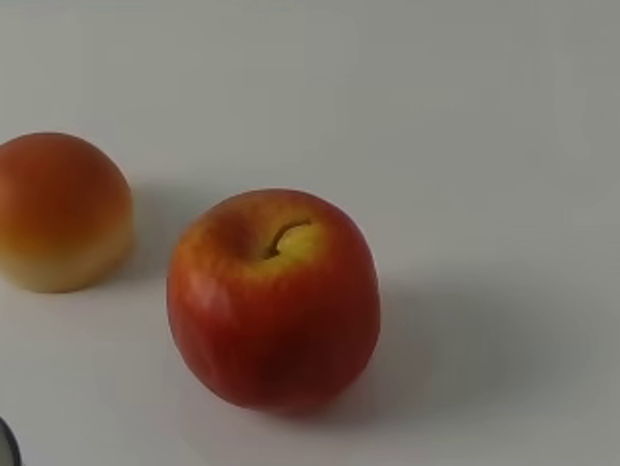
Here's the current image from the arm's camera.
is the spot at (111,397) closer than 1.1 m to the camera yes
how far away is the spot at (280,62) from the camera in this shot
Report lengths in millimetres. Estimated at 620 mm.
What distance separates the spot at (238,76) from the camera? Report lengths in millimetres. About 614 mm from the camera.
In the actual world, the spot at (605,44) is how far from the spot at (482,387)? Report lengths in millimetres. Around 234 mm.
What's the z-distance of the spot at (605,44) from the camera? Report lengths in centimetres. It's roughly 61.3 cm from the lens.
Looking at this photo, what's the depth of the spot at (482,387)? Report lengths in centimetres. The camera is 46.0 cm from the spot at (482,387).
